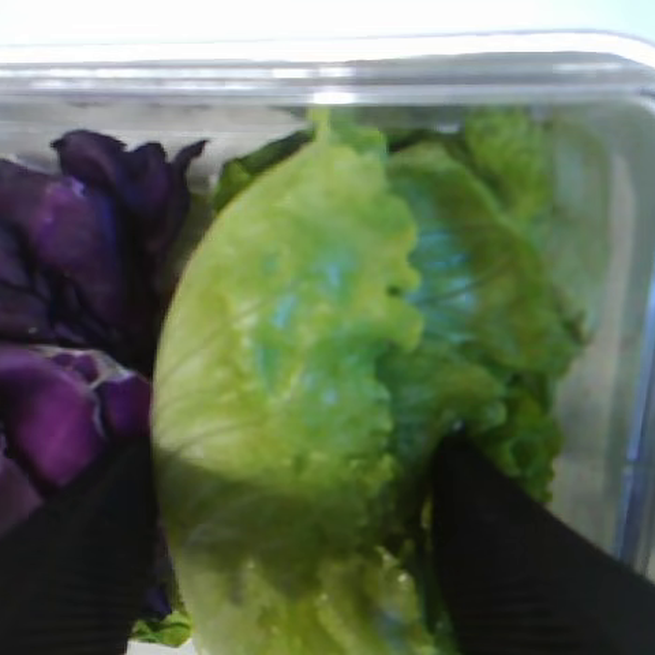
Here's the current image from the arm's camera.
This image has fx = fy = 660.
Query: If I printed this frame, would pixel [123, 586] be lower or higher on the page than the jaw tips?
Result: lower
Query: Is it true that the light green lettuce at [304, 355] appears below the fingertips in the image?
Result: no
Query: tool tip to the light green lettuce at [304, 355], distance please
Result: 0.038 m
